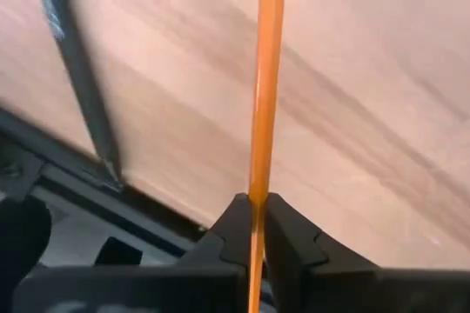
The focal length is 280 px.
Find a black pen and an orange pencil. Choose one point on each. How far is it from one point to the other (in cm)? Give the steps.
Black pen: pixel (82, 96), depth ~ 11.7 cm
Orange pencil: pixel (265, 96), depth ~ 8.1 cm
Gap across the image ~ 7.2 cm
Depth gap = 11.7 - 8.1 = 3.6 cm
Distance = sqrt(gap across the image**2 + depth gap**2) = sqrt(7.2**2 + 3.6**2) = 8.0 cm
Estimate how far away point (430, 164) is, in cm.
14.7
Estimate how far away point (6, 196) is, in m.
0.130
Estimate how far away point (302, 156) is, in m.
0.140
